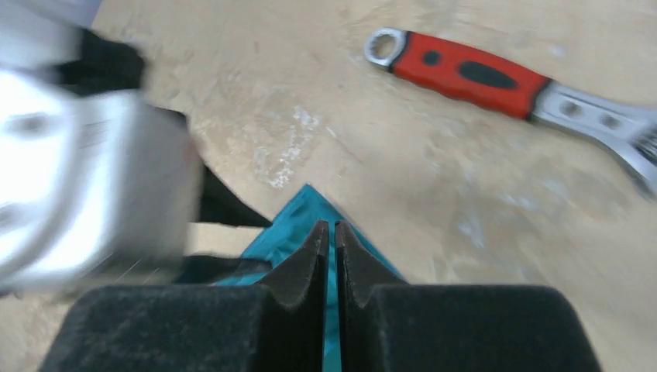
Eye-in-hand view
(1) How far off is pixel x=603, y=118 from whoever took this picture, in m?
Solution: ~0.198 metres.
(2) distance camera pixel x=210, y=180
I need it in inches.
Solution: ~7.0 inches.
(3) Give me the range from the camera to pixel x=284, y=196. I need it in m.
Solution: ~0.291 metres.
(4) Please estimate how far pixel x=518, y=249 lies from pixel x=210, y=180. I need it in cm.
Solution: ~19.4 centimetres.
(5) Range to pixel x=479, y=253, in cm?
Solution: ~22.5 centimetres.
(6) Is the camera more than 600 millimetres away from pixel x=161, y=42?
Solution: No.
